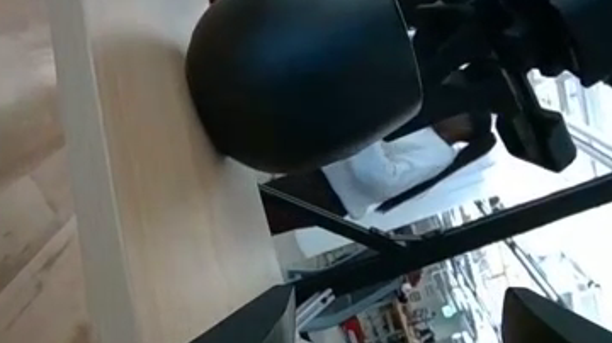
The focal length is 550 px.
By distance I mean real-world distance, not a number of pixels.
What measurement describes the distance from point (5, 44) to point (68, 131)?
0.294m

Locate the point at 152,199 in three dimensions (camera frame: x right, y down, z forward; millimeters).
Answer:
(-49, 9, 184)

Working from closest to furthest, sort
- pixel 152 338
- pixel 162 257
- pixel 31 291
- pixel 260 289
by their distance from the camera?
pixel 152 338
pixel 162 257
pixel 260 289
pixel 31 291

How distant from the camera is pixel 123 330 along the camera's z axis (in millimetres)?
141

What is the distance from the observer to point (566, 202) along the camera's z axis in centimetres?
73.4

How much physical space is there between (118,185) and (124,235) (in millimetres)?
16

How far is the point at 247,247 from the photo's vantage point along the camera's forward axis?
0.917 ft

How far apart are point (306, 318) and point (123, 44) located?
0.651 m

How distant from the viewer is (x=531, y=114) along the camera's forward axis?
1.089ft

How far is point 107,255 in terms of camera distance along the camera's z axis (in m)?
0.151

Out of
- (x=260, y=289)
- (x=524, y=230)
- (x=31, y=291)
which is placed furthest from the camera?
(x=524, y=230)

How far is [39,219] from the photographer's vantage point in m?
0.377

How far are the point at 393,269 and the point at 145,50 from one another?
2.026 feet

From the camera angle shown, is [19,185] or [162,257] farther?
[19,185]

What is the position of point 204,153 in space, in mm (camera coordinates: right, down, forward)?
(-47, -8, 268)

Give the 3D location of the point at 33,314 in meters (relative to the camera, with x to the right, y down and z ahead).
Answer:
(-0.160, 0.085, 0.333)

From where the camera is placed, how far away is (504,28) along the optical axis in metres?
0.308

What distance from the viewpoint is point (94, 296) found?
0.146m

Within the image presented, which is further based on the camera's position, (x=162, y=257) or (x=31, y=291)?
(x=31, y=291)

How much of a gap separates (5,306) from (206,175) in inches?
6.03

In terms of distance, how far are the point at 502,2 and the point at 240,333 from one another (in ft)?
0.903

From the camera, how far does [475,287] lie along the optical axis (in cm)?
449.6

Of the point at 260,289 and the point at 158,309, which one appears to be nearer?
the point at 158,309
